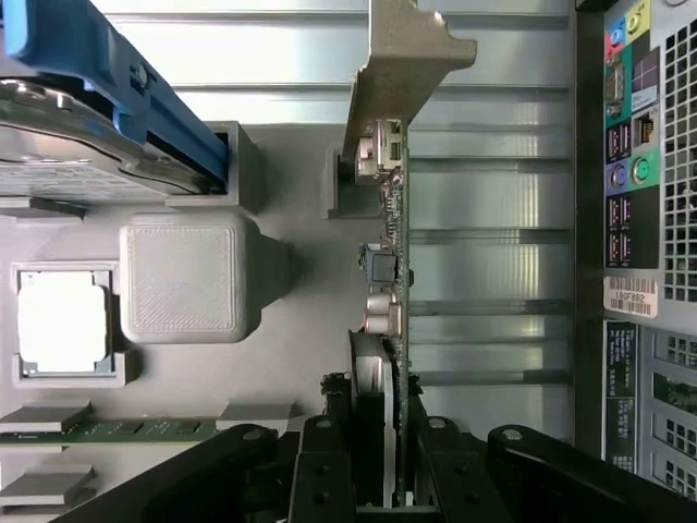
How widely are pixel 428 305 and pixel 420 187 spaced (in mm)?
65

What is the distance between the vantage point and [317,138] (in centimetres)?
23.3

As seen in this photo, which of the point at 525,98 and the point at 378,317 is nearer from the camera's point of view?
the point at 378,317

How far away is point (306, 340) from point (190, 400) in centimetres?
7.1

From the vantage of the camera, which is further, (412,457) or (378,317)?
(378,317)

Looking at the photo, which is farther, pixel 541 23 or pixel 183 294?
pixel 541 23

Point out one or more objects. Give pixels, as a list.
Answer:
- gpu [394, 202]

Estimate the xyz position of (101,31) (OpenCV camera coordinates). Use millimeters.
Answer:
(-50, -48, 87)

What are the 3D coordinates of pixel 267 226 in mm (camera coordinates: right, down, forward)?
(-43, -22, 232)

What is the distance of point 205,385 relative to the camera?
0.233 m

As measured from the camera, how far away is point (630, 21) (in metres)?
0.200

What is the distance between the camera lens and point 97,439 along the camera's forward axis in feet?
0.675

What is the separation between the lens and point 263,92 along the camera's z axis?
23.6 cm

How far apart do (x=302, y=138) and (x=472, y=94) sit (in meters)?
0.097

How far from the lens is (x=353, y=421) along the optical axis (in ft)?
0.393

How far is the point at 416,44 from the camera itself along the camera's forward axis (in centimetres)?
9.4

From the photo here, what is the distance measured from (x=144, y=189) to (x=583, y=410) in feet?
0.787

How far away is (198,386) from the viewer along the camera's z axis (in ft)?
0.763
